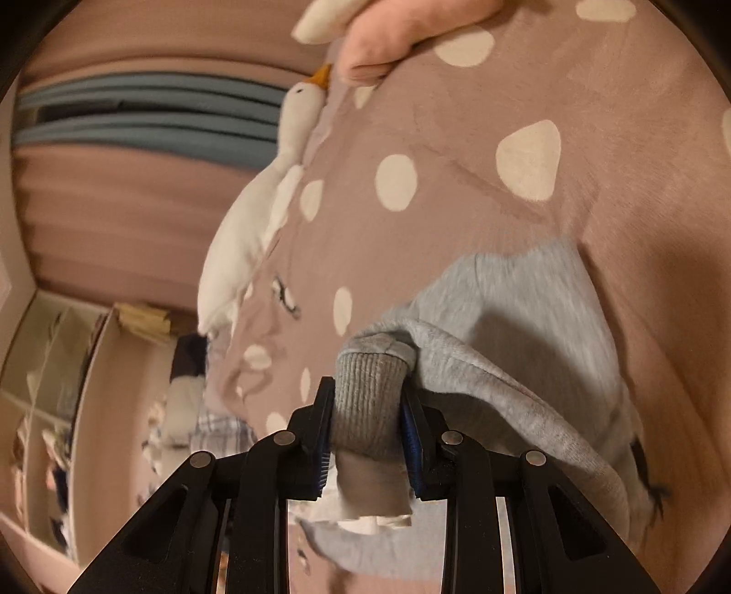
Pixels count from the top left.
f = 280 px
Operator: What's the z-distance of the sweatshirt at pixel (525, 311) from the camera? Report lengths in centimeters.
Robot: Roughly 11.9 centimeters.
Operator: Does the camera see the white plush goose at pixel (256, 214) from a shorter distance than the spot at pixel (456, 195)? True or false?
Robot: False.
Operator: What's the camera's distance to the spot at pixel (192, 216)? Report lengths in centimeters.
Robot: Roughly 110.9 centimeters.
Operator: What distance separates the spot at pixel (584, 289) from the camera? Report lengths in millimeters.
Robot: Roughly 93 millimeters.
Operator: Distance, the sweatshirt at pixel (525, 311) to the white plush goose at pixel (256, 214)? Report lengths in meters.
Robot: Roughly 0.671 meters.
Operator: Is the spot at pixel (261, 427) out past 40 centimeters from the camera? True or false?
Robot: True.
